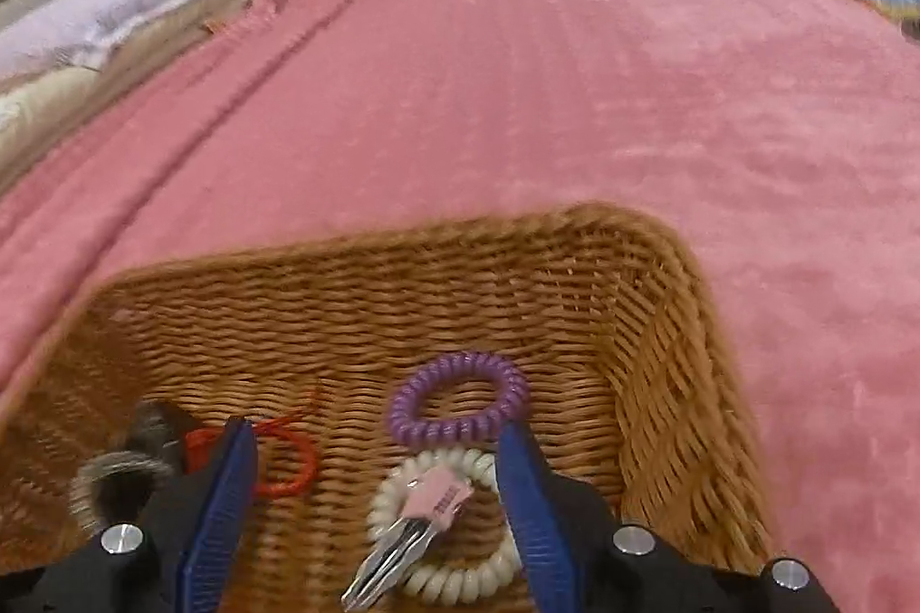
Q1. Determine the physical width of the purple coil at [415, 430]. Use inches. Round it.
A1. The purple coil at [415, 430]: about 2 in.

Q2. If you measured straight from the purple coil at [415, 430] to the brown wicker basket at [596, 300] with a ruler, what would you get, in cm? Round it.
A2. The distance is about 9 cm.

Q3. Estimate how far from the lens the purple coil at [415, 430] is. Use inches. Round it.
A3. About 7 in.

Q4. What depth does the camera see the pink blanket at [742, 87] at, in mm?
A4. It's about 368 mm away.

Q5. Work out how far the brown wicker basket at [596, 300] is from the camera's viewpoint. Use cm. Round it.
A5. 21 cm or so.

